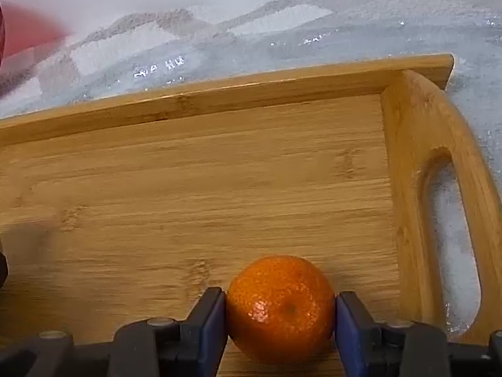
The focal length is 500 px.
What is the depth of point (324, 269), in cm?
19.7
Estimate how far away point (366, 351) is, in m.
0.100
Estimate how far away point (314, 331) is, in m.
0.134
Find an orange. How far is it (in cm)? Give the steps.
Position in the image: (280, 303)
Opposite edges: (280, 256), (280, 362)
Size in pixels = 362 - 256 = 106 px
Actual size ≈ 3.1 cm
Distance from the camera = focal length · actual size / size in pixels = 500 · 3.1 / 106 = 14.6 cm
